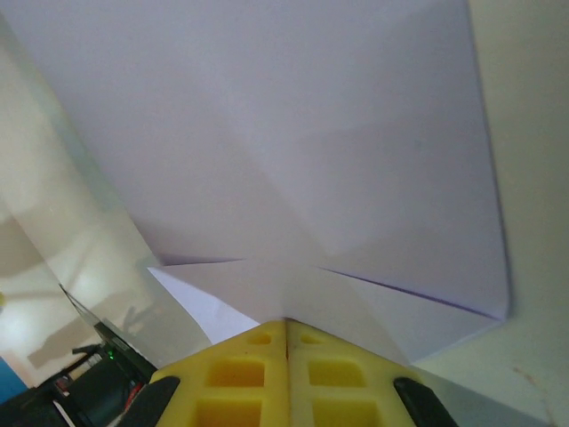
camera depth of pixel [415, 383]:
62 mm
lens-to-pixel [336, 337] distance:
80 mm
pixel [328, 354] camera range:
72 mm
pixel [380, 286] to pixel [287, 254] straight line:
22 mm
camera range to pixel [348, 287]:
69 mm
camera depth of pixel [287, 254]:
77 mm
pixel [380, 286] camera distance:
63 mm
